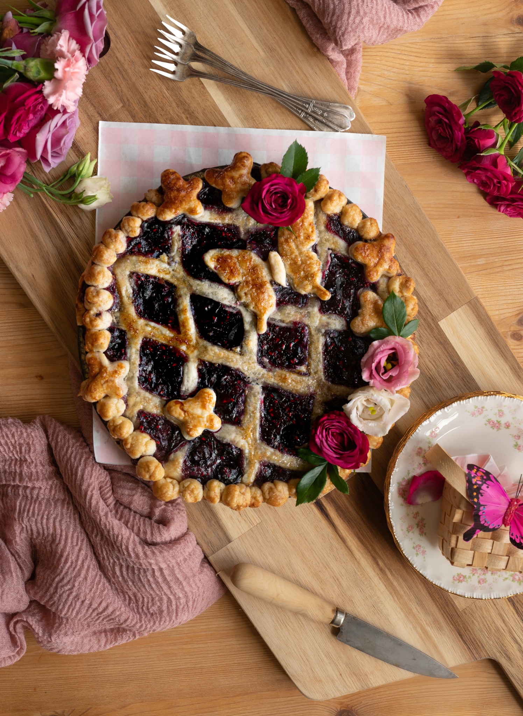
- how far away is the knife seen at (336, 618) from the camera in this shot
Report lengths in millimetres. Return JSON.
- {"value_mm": 524}
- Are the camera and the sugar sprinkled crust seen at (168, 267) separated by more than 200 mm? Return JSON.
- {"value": true}
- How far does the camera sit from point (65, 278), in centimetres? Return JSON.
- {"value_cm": 52.1}
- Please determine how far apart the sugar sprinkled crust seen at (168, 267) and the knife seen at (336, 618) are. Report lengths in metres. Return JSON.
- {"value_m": 0.292}
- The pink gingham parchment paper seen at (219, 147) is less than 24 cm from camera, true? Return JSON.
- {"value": false}
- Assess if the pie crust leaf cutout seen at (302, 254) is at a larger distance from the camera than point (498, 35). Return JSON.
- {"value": false}
